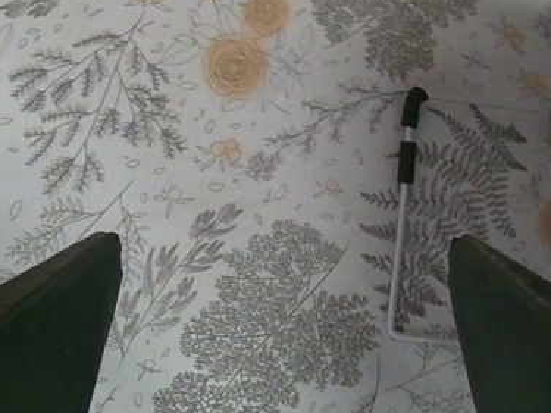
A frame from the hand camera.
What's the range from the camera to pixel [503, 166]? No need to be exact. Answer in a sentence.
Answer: As far as I can tell, pixel [503, 166] is 40 cm from the camera.
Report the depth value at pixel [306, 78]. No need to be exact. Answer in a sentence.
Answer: The range from the camera to pixel [306, 78] is 39 cm.
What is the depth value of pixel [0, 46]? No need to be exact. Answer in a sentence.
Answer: Seen from the camera, pixel [0, 46] lies at a depth of 36 cm.
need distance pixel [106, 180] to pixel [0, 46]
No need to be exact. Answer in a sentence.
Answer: distance from pixel [106, 180] to pixel [0, 46] is roughly 10 cm
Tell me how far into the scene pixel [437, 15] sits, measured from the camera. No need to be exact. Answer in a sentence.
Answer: The camera is separated from pixel [437, 15] by 40 cm.
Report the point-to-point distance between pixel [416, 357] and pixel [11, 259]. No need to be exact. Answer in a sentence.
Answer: The Euclidean distance from pixel [416, 357] to pixel [11, 259] measures 24 cm.
